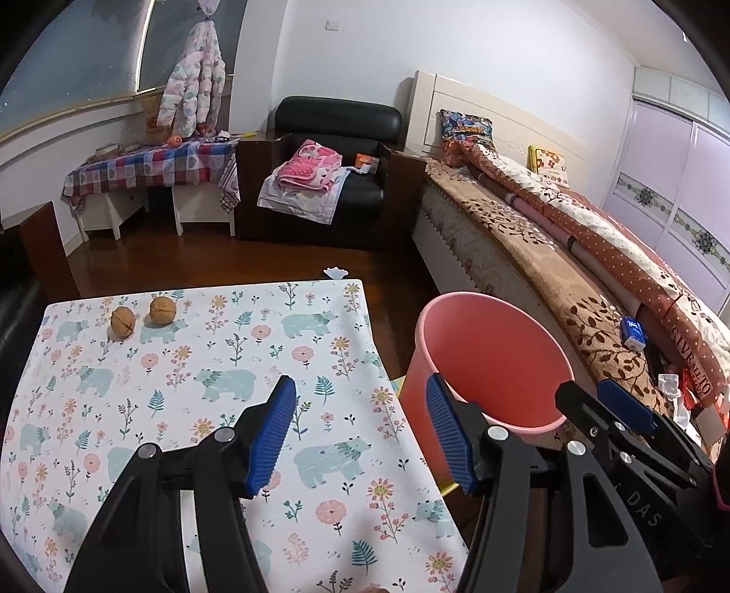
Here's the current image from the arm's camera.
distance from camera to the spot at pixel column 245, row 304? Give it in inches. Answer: Estimated at 13 in.
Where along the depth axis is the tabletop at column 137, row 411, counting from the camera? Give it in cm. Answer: Close to 20 cm.
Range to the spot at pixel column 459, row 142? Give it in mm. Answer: I'd estimate 1377 mm.
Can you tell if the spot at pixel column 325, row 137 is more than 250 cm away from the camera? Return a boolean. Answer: false
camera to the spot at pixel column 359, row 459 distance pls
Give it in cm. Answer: It's 22 cm away.
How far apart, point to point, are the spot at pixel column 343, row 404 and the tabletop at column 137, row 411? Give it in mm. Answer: Roughly 211 mm.
